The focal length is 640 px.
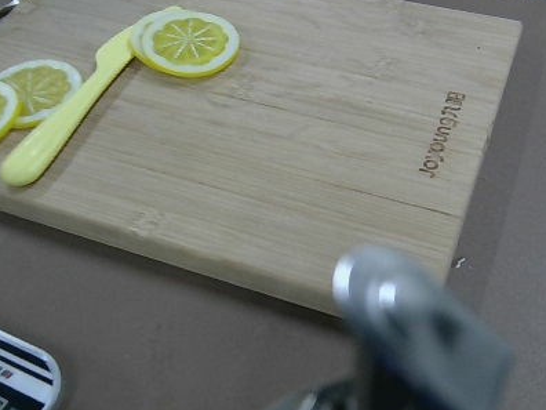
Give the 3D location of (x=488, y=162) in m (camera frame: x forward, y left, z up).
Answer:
(0.349, -0.119, 0.024)

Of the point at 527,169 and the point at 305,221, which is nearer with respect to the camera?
the point at 305,221

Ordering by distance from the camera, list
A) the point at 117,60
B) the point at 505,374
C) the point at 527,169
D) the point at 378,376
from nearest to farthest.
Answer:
1. the point at 378,376
2. the point at 505,374
3. the point at 527,169
4. the point at 117,60

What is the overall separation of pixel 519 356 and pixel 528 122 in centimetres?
15.6

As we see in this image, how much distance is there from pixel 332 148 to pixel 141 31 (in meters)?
0.150

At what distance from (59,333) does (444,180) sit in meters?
0.199

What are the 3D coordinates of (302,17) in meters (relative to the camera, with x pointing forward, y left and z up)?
(0.422, -0.020, 0.122)

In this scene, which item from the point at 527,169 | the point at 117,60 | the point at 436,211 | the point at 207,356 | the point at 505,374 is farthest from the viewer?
the point at 117,60

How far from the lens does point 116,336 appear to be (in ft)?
0.951

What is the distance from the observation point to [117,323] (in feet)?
0.966

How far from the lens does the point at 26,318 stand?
30.0 cm

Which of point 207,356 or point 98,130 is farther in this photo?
point 98,130

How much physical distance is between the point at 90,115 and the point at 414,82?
18.6 cm

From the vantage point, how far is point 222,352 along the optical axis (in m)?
0.281

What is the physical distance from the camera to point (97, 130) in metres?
0.359

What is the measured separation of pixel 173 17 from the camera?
1.345 feet

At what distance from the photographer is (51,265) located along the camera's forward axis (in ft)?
1.048

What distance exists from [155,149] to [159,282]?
0.077 metres

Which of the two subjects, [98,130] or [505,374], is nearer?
[505,374]

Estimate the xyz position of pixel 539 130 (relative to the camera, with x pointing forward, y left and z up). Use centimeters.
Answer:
(36.4, -15.3, 4.3)

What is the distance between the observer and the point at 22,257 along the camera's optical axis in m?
0.324

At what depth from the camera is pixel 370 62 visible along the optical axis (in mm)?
387

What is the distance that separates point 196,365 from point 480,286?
137mm
